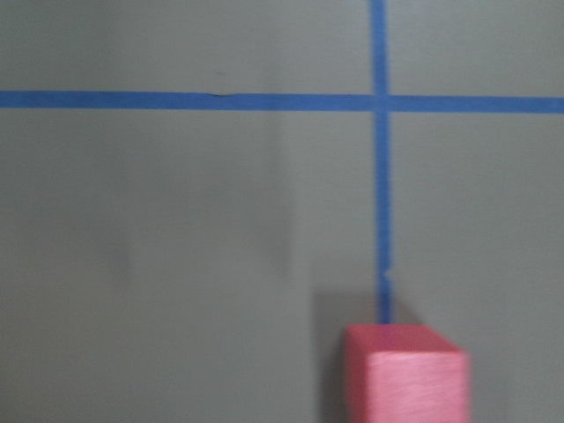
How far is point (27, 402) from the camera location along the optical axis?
254 millimetres

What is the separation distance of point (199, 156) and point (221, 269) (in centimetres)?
7.2

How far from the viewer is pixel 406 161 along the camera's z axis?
0.261 metres

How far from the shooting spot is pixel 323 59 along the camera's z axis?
0.257 meters

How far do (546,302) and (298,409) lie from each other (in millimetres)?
177

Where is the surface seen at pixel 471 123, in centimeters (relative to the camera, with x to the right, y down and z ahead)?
(12.1, -5.7, 26.3)

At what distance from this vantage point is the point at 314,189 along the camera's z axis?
10.21 inches

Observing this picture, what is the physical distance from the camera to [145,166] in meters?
0.254

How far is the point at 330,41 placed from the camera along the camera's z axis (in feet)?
0.844

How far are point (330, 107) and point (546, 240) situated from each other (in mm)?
166

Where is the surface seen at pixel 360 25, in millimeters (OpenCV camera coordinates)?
(50, -119, 258)

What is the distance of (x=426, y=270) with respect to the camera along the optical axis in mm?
264

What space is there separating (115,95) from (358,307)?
0.664 ft

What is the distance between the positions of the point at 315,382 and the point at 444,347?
89mm

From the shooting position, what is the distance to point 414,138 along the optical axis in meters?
0.261

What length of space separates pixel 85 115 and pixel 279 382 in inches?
8.16

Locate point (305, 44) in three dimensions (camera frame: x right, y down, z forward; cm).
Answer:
(1.5, -10.6, 25.7)

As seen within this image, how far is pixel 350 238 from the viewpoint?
0.261 m
